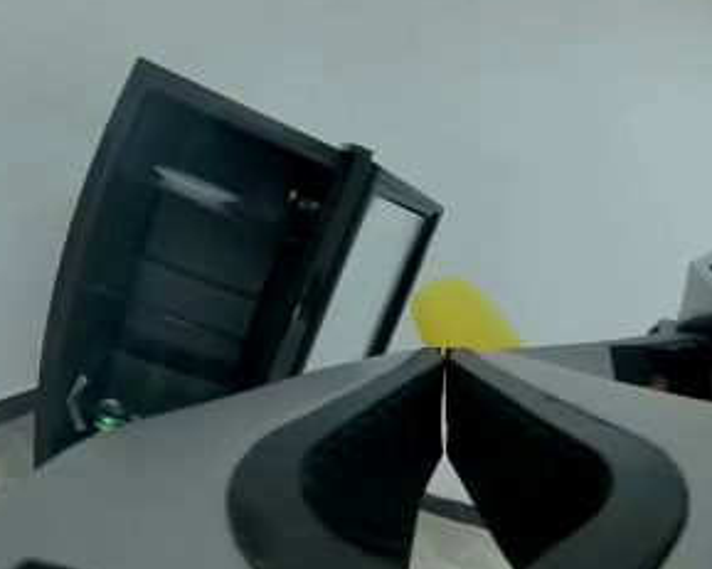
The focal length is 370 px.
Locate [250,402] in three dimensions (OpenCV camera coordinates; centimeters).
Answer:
(-2.4, 2.7, 9.0)

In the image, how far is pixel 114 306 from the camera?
0.791 metres

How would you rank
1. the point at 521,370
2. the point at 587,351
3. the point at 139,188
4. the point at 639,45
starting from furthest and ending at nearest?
1. the point at 639,45
2. the point at 139,188
3. the point at 587,351
4. the point at 521,370

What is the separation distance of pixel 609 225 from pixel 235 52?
4.613 ft

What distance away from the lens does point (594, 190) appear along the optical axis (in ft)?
3.268

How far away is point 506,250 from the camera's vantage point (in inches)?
43.15

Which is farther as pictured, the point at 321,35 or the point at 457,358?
the point at 321,35

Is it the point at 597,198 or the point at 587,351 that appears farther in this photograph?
the point at 597,198

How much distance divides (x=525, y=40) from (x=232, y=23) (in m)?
1.004

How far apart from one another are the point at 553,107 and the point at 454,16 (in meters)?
0.470

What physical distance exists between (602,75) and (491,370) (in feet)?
4.326

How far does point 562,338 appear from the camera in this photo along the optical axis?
3.608ft

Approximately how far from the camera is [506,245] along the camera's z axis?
109.3cm

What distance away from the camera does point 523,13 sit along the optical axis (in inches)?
36.88

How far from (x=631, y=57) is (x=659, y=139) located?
31.2cm

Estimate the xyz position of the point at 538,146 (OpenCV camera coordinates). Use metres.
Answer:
(0.569, -0.415, 1.015)

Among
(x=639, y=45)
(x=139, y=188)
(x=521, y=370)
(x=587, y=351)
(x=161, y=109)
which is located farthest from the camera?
(x=639, y=45)

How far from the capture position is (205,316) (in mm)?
916

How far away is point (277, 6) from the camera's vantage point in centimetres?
111.9

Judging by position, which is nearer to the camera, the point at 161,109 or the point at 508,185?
the point at 161,109

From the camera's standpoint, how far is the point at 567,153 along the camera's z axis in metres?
0.996

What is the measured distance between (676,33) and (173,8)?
5.550 feet

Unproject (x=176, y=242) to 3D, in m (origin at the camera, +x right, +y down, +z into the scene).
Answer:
(-0.409, -0.078, 0.846)
